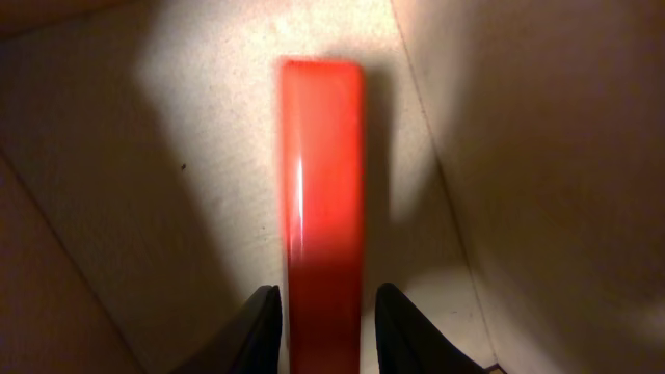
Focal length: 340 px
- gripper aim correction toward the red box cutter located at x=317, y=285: left: 0.3 cm and up: 1.1 cm
